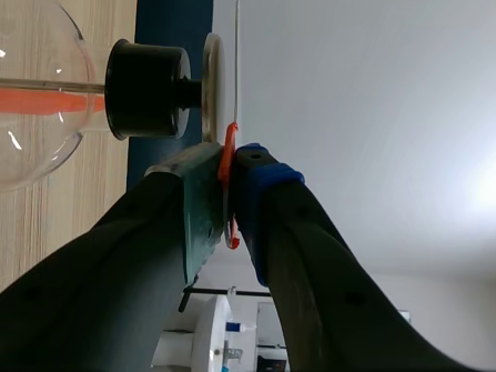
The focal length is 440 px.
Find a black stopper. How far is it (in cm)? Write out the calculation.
Pixel: (151, 91)
Endpoints: (106, 88), (201, 94)
Apparent span = √((201 − 106)² + (94 − 88)²) = 95 px
Actual span ≈ 3.3 cm
Depth = focal length × actual span / apparent span = 440 × 3.3 / 95 = 15.3 cm
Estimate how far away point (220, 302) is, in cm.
215.5
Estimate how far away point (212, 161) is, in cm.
11.7
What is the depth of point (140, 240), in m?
0.08
